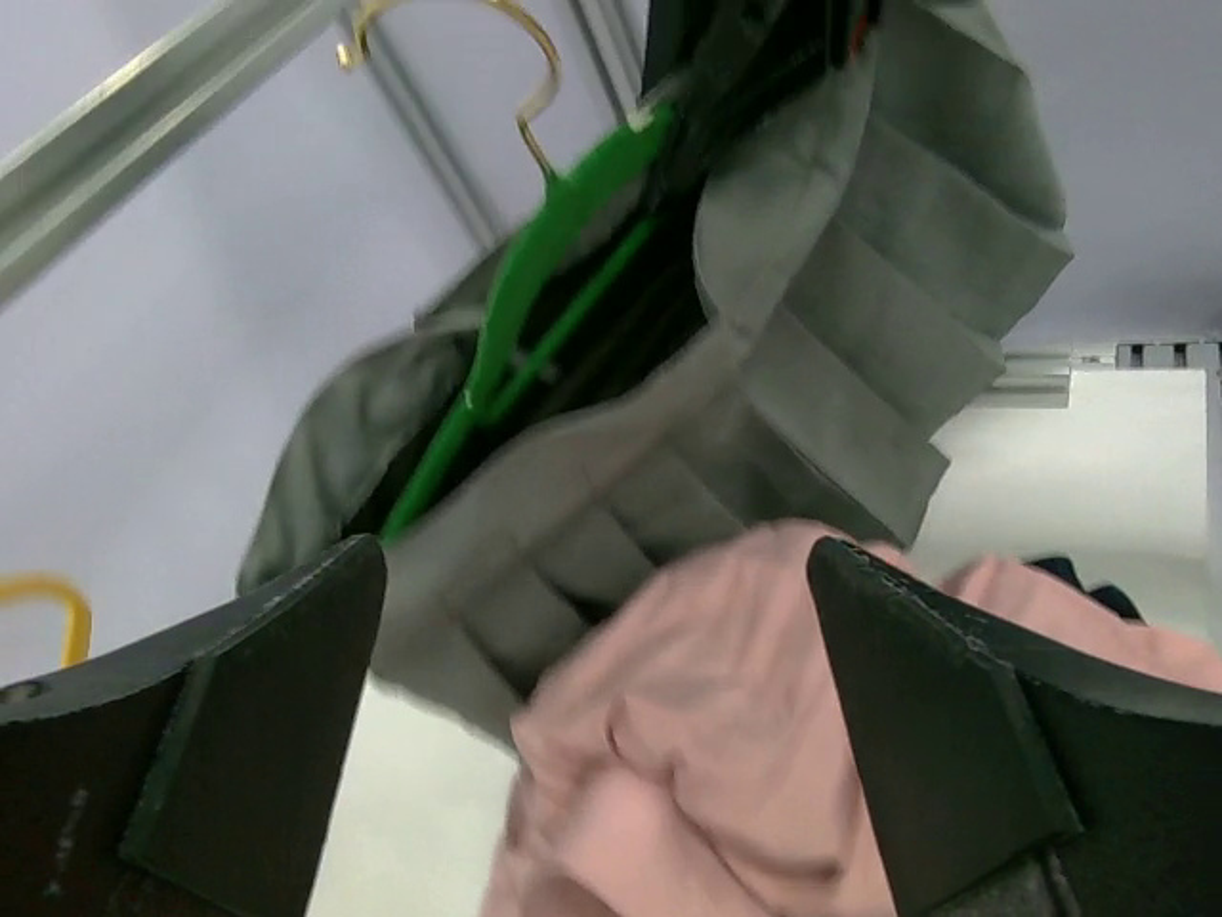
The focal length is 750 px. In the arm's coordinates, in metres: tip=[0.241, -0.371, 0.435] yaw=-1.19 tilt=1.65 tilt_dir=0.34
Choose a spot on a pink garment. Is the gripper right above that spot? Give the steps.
Pink garment: pixel (690, 788)
Where the gripper would land: (769, 792)
Offset right in the image ≈ -0.022 m
Offset up in the image ≈ 0.001 m
Image right, in the arm's axes = (cos(yaw), sin(yaw)) = (cos(-1.19), sin(-1.19)) = (0.372, -0.928)
Image up, in the arm's axes = (-sin(yaw), cos(yaw)) = (0.928, 0.372)
Move = offset right × image right + offset up × image up = -0.022 × (0.372, -0.928) + 0.001 × (0.928, 0.372) = (-0.007, 0.021) m
Goal = tip + move = (0.241, -0.371) + (-0.007, 0.021) = (0.234, -0.350) m
Distance to move = √((-0.007)² + 0.021²) = 0.022 m
Lined up (within 0.02 m)? 0.022 ≥ 0.02, so no
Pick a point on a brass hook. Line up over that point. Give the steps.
Brass hook: pixel (27, 587)
Where the gripper would land: (769, 792)
Offset right in the image ≈ -0.340 m
Offset up in the image ≈ 0.125 m
Image right, in the arm's axes = (cos(yaw), sin(yaw)) = (cos(-1.19), sin(-1.19)) = (0.372, -0.928)
Image up, in the arm's axes = (-sin(yaw), cos(yaw)) = (0.928, 0.372)
Move = offset right × image right + offset up × image up = -0.340 × (0.372, -0.928) + 0.125 × (0.928, 0.372) = (-0.010, 0.362) m
Goal = tip + move = (0.241, -0.371) + (-0.010, 0.362) = (0.231, -0.009) m
Distance to move = √((-0.010)² + 0.362²) = 0.362 m
Lined up already (within 0.02 m)? 0.362 ≥ 0.02, so no
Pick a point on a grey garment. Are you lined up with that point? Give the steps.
Grey garment: pixel (875, 237)
Where the gripper would land: (769, 792)
Offset right in the image ≈ 0.101 m
Offset up in the image ≈ 0.282 m
Image right, in the arm's axes = (cos(yaw), sin(yaw)) = (cos(-1.19), sin(-1.19)) = (0.372, -0.928)
Image up, in the arm's axes = (-sin(yaw), cos(yaw)) = (0.928, 0.372)
Move = offset right × image right + offset up × image up = 0.101 × (0.372, -0.928) + 0.282 × (0.928, 0.372) = (0.299, 0.011) m
Goal = tip + move = (0.241, -0.371) + (0.299, 0.011) = (0.540, -0.360) m
Distance to move = √(0.299² + 0.011²) = 0.299 m
Lined up (within 0.02 m)? 0.299 ≥ 0.02, so no
